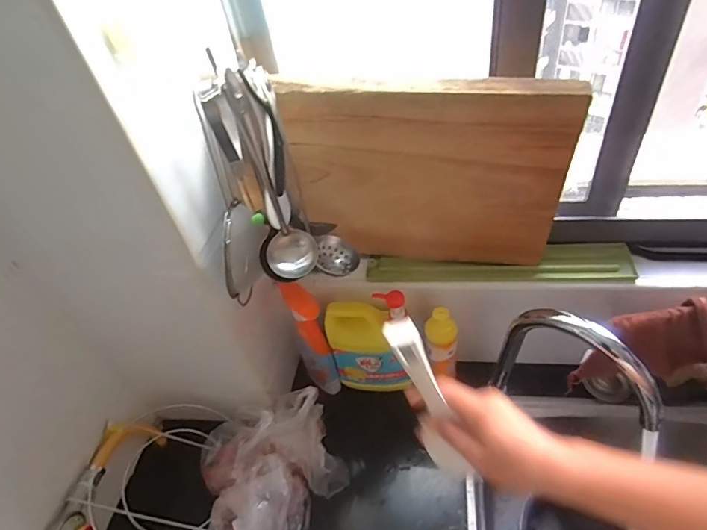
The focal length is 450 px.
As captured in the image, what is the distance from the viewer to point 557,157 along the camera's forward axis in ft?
1.834

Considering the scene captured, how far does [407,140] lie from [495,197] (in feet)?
0.531

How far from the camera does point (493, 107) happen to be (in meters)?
0.523

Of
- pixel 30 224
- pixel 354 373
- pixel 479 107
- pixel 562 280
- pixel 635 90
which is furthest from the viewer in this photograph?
pixel 354 373

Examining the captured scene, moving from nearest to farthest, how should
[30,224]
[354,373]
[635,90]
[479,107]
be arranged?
[479,107], [635,90], [30,224], [354,373]

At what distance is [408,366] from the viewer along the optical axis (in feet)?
1.391

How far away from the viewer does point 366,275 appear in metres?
0.787

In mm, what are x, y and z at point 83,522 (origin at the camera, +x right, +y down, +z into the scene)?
(-392, 377, 685)

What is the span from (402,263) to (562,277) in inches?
10.62

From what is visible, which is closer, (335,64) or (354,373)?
(335,64)

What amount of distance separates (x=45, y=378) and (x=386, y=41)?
2.315 feet

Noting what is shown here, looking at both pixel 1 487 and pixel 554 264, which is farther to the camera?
pixel 554 264

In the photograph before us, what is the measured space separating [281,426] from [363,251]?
31.0 cm

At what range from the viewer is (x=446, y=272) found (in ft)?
2.542

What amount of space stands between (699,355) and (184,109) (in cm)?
74.0

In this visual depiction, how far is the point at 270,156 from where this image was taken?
509mm

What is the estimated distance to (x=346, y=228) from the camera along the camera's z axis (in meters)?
0.749

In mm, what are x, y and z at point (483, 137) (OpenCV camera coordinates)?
(166, -162, 563)

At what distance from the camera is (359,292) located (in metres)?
0.784

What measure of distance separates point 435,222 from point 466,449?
1.265 ft

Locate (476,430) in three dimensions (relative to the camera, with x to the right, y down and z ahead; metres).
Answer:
(0.116, 0.155, 0.417)

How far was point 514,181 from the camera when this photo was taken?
2.021ft

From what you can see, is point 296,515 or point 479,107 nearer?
point 479,107
